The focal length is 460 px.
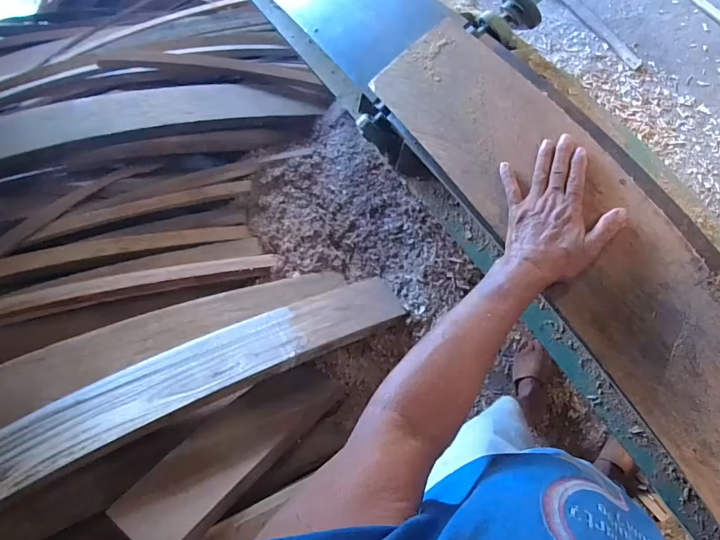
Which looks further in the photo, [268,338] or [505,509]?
[268,338]

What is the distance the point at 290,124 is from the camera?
1692mm

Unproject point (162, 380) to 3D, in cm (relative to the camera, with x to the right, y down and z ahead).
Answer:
(-48.2, 22.7, 99.3)

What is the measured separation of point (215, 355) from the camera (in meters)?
1.111

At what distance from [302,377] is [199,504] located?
0.591 metres

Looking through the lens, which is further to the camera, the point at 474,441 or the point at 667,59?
the point at 667,59

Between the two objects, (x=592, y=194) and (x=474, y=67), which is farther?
(x=474, y=67)

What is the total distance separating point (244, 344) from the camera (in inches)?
45.49

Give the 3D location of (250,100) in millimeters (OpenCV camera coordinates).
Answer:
(-456, -642, 1643)

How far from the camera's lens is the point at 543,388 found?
3.774ft

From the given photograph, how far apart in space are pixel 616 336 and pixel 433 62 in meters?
0.453

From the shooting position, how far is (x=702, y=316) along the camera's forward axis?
1.210 ft

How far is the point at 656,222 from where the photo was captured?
0.411 metres

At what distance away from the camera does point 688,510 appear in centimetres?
41.1

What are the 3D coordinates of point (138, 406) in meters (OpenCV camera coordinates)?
(-0.525, 0.268, 0.924)

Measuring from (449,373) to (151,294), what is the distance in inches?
45.86

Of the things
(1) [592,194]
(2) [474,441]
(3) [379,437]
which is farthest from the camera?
(2) [474,441]

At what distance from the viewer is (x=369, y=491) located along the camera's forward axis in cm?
24.0

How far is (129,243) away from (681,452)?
4.867 ft

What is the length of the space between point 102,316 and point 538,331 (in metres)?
1.176

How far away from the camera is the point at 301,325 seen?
125.2cm

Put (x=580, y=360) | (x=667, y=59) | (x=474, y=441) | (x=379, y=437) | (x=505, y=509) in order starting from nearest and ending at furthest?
(x=505, y=509) < (x=379, y=437) < (x=580, y=360) < (x=474, y=441) < (x=667, y=59)

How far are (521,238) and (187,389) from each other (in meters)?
0.866
